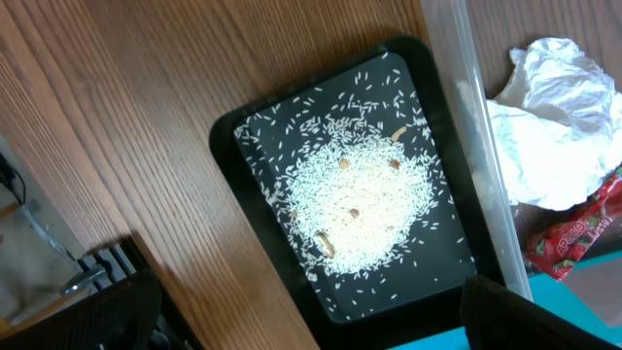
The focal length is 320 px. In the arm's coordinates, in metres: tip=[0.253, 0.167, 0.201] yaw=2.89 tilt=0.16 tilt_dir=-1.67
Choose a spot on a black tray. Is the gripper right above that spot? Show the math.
Black tray: pixel (422, 317)
Where the gripper would land: (317, 147)
Error right in the picture ≈ 0.113 m
Error up in the picture ≈ -0.176 m
Picture right, in the arm's axes = (cos(yaw), sin(yaw)) = (cos(2.89), sin(2.89)) = (-0.969, 0.249)
Picture up, in the arm's axes = (-sin(yaw), cos(yaw)) = (-0.249, -0.969)
Move = error right * picture right + error up * picture up = 0.113 * (-0.969, 0.249) + (-0.176) * (-0.249, -0.969) = (-0.066, 0.199) m
New position = tip + move = (0.253, 0.167) + (-0.066, 0.199) = (0.187, 0.366) m
Length of the move = sqrt((-0.066)^2 + 0.199^2) = 0.210 m
Lined up (within 0.02 m)? 0.210 >= 0.02, so no
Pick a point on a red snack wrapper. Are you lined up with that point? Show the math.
Red snack wrapper: pixel (558, 246)
Where the gripper would land: (317, 147)
Error right in the picture ≈ 0.211 m
Error up in the picture ≈ -0.075 m
Picture right, in the arm's axes = (cos(yaw), sin(yaw)) = (cos(2.89), sin(2.89)) = (-0.969, 0.249)
Picture up, in the arm's axes = (-sin(yaw), cos(yaw)) = (-0.249, -0.969)
Move = error right * picture right + error up * picture up = 0.211 * (-0.969, 0.249) + (-0.075) * (-0.249, -0.969) = (-0.186, 0.125) m
New position = tip + move = (0.253, 0.167) + (-0.186, 0.125) = (0.067, 0.292) m
Length of the move = sqrt((-0.186)^2 + 0.125^2) = 0.224 m
Lined up (within 0.02 m)? 0.224 >= 0.02, so no
